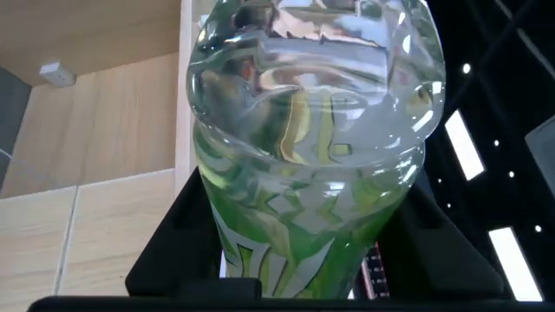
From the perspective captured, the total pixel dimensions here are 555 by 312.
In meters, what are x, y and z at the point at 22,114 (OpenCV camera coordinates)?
(-1.049, -0.167, 1.160)

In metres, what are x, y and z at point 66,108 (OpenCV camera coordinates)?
(-0.918, -0.202, 1.225)

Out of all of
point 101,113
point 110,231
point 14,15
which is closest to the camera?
point 110,231

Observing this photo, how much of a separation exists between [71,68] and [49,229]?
3.583 ft

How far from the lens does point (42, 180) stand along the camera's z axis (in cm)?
107.9

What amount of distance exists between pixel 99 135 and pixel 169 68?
392mm

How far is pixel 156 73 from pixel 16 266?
1022mm

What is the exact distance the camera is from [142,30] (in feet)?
3.452

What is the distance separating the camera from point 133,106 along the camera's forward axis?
1.149 m

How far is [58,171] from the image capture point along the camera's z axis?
1.081 m

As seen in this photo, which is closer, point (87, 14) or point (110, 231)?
point (110, 231)

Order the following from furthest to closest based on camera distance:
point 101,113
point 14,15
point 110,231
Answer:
point 101,113, point 14,15, point 110,231

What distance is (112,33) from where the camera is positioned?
3.430 feet

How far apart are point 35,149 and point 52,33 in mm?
480

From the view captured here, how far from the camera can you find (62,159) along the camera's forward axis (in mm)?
1102

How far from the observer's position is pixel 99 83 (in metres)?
1.246

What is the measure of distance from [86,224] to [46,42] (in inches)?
42.16

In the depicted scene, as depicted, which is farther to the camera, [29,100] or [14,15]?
[29,100]

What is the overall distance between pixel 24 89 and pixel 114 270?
1342mm

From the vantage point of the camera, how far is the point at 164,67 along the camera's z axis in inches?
47.51

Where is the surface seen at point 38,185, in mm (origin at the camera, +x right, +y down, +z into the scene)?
(-900, 116, 1060)

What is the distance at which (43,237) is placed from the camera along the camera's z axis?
1.082 feet
